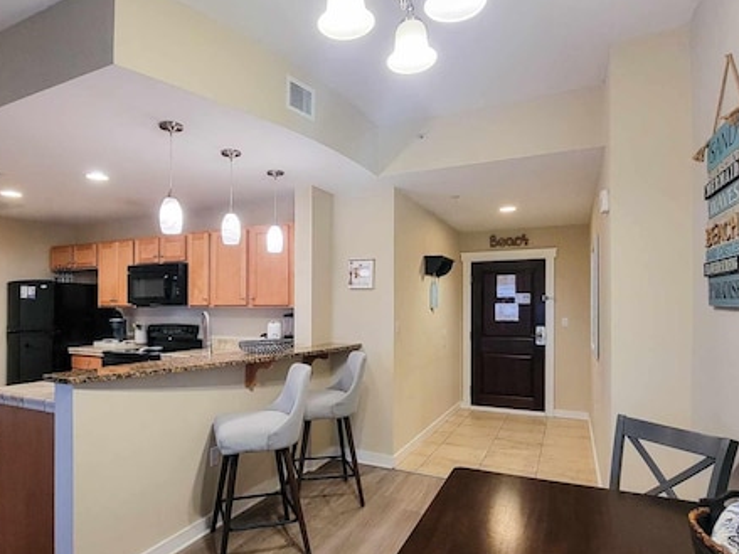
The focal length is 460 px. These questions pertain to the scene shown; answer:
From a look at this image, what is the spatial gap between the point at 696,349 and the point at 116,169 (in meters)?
3.84

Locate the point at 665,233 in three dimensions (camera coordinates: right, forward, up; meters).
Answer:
(1.52, 2.58, 0.22)

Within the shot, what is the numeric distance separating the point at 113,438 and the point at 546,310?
5.21m

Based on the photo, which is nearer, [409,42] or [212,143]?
[409,42]

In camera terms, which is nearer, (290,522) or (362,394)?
(290,522)

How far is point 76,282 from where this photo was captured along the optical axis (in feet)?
18.9

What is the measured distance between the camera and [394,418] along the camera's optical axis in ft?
13.1

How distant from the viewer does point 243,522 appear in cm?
282

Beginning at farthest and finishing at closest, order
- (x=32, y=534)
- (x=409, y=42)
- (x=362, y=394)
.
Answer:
(x=362, y=394)
(x=32, y=534)
(x=409, y=42)

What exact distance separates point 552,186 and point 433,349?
6.76 feet

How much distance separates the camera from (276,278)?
429 centimetres

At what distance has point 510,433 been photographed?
5123mm

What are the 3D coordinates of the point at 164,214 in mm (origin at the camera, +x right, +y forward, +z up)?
(-1152, 2497, 347)

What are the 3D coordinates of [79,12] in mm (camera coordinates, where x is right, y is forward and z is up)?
(-1270, 1936, 1156)

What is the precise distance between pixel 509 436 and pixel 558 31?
3847 millimetres

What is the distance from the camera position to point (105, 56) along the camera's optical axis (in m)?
1.87

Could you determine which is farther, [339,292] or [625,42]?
[339,292]

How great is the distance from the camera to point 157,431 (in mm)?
2393

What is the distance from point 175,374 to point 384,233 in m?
2.14

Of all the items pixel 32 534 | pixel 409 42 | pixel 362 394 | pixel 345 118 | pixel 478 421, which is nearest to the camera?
pixel 409 42

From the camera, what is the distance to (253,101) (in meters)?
2.45

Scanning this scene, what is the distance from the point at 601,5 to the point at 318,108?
1.56 metres

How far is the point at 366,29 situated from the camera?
1.40m
